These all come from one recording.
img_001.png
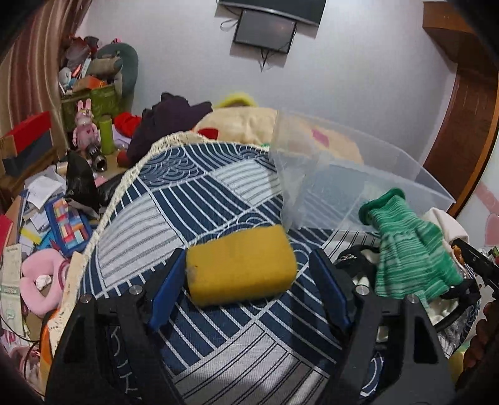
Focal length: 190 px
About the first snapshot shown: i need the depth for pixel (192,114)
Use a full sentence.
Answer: The camera sees pixel (192,114) at a depth of 0.626 m.
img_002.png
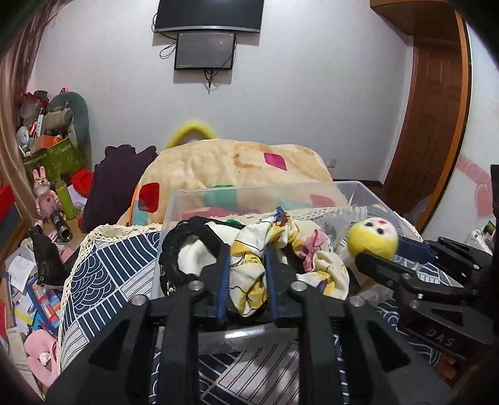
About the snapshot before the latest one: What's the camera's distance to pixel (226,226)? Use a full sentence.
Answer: The range from the camera to pixel (226,226) is 0.161 m.
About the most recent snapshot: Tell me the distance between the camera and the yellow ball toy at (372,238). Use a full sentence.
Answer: The distance between the lens and the yellow ball toy at (372,238) is 0.128 m.
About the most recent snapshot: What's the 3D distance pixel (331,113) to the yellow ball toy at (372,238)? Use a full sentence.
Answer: A straight line from pixel (331,113) to the yellow ball toy at (372,238) would be 1.673 m long.
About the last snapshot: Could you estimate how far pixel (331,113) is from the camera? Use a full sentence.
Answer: The estimated depth of pixel (331,113) from the camera is 1.460 m.
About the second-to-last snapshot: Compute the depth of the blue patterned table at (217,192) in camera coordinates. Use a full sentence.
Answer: The blue patterned table at (217,192) sits 0.194 m from the camera.
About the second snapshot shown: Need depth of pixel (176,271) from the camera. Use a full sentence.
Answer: The distance from the camera to pixel (176,271) is 0.102 m.
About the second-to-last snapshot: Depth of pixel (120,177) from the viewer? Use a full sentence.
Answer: In camera coordinates, pixel (120,177) has a depth of 0.487 m.
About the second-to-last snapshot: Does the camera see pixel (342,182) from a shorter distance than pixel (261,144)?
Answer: yes
